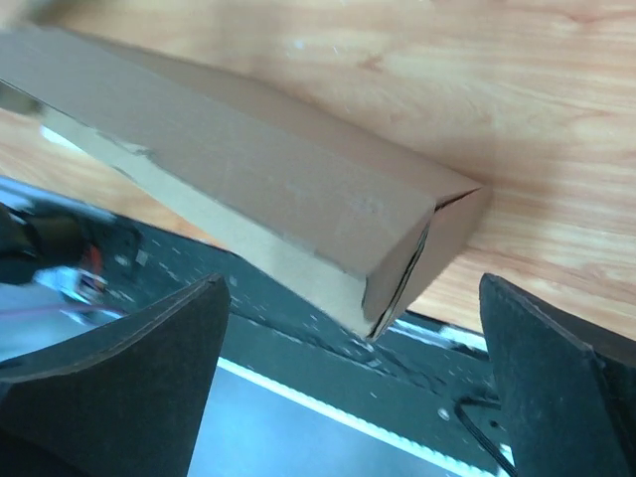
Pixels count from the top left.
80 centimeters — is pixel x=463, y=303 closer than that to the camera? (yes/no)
yes
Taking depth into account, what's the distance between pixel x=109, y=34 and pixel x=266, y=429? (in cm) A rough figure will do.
~48 centimeters
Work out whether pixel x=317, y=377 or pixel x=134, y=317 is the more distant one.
pixel x=317, y=377
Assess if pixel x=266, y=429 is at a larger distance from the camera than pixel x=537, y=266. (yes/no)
yes
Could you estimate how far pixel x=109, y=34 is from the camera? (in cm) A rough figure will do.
~50 centimeters
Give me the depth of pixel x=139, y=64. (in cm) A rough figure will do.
~26 centimeters
